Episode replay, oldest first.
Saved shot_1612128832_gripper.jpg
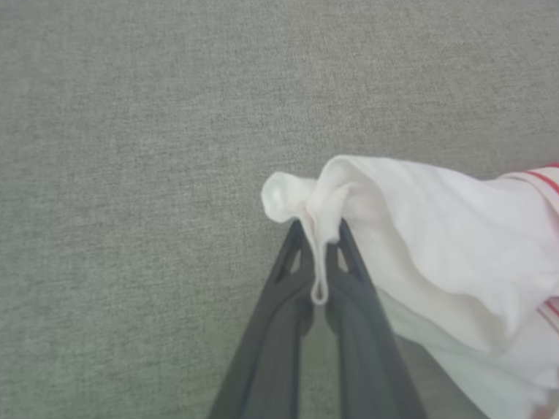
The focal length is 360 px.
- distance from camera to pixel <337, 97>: 17.6 cm.
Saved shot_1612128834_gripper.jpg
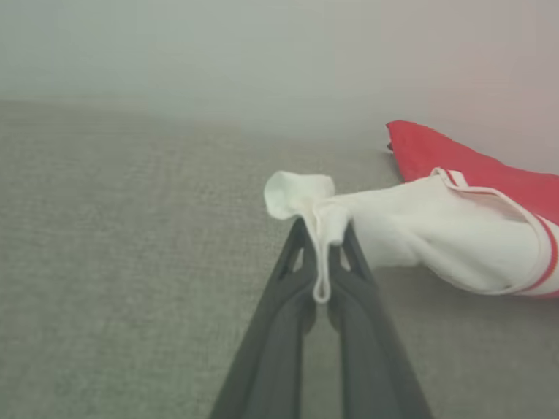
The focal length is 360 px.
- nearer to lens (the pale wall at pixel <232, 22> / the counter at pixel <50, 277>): The counter.
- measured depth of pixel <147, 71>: 42.4 cm.
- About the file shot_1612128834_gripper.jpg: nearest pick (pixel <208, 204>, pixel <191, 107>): Pixel <208, 204>.
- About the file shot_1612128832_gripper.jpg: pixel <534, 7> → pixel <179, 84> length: 22.4 cm.
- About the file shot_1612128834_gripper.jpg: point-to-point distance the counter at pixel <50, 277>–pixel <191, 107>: 31.5 cm.
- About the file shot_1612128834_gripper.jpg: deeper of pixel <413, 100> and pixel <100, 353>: Pixel <413, 100>.
